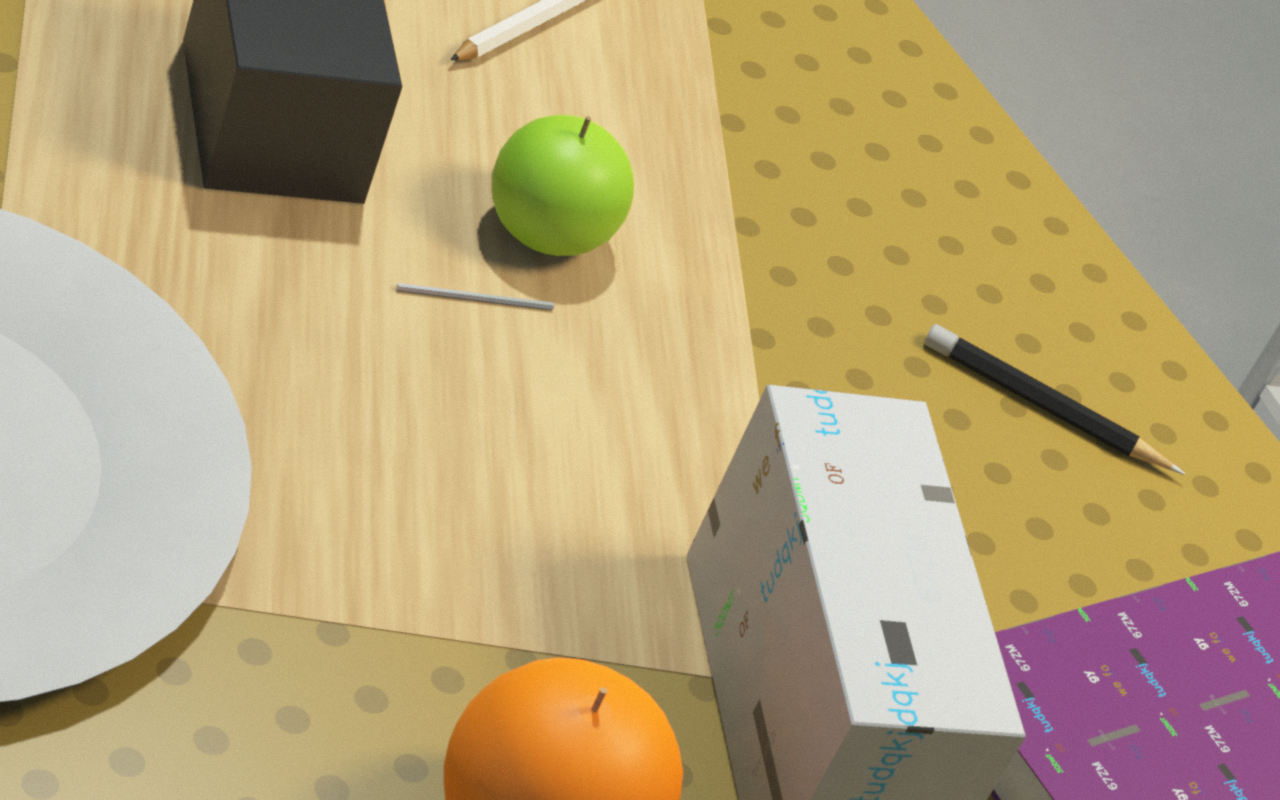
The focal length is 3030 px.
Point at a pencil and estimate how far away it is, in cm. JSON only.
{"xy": [1044, 397], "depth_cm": 130.2}
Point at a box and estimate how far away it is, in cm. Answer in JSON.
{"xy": [291, 94], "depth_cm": 121.4}
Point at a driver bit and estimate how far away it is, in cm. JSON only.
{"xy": [474, 296], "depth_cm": 124.3}
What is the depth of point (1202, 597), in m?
1.212
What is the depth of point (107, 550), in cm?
108.1
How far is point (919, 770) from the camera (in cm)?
103.3
